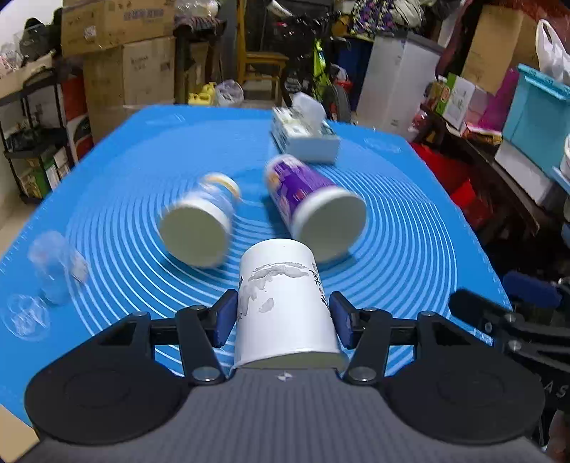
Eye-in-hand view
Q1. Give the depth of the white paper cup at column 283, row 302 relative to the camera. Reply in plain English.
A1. I'd say 118mm.

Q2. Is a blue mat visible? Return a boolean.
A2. True

